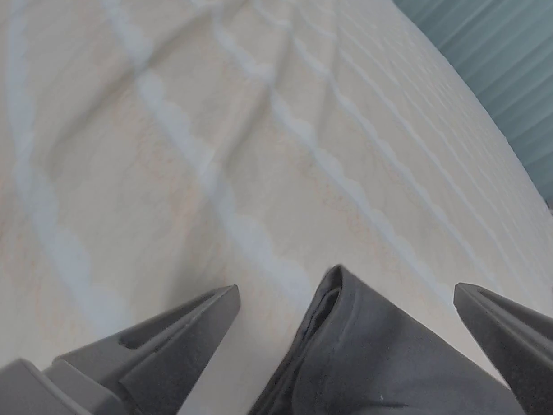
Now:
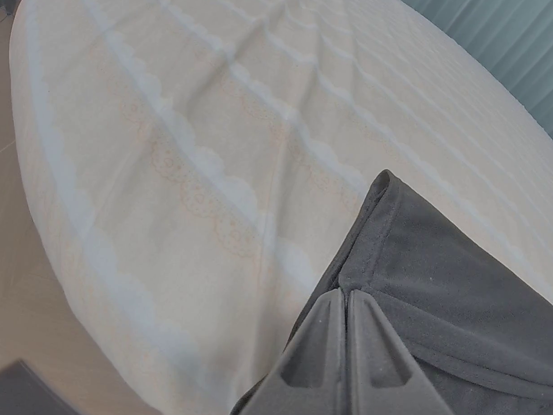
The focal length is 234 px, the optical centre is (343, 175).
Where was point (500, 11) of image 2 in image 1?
[497, 36]
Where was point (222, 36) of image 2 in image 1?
[148, 27]
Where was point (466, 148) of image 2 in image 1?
[451, 204]
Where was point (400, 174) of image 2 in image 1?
[360, 268]
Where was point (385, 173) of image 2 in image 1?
[336, 271]
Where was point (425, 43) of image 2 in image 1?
[418, 60]
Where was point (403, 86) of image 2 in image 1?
[387, 117]
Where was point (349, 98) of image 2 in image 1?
[311, 135]
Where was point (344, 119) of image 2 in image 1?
[296, 173]
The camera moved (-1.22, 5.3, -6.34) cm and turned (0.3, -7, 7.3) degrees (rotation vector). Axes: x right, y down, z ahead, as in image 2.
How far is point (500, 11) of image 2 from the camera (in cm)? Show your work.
Same point in image 1: (497, 36)
Lens distortion: too large to triangulate
Depth ≈ 103.3 cm
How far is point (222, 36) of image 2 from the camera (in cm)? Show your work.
Same point in image 1: (148, 27)
Lens distortion: too large to triangulate
Depth ≈ 19.7 cm
